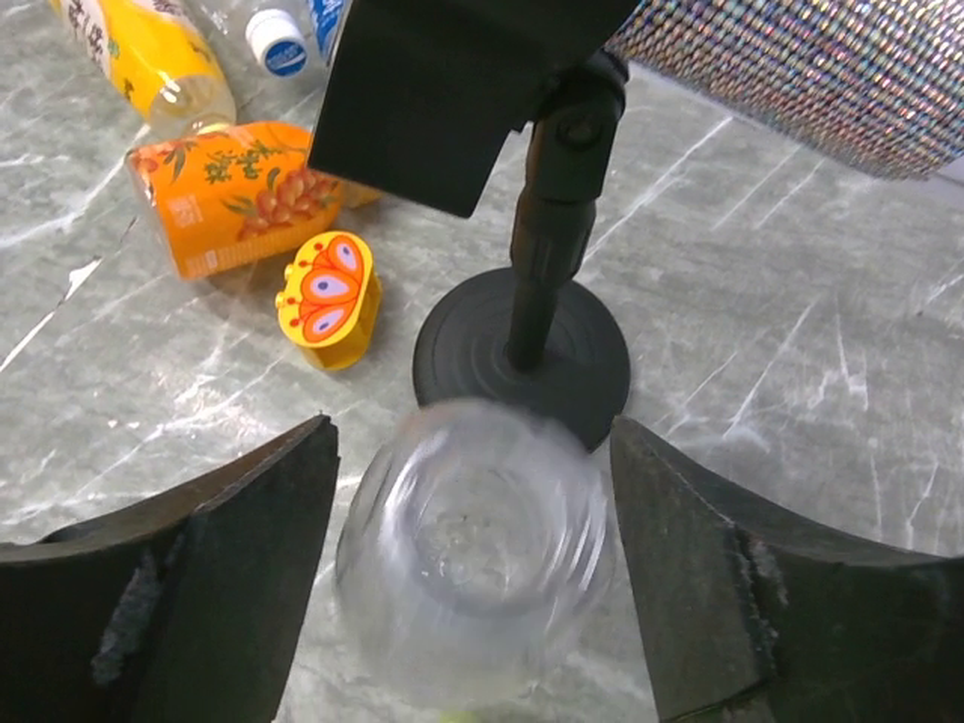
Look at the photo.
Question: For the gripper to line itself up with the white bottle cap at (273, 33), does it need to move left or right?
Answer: left

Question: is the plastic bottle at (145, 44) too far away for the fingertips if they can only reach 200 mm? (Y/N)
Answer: Y

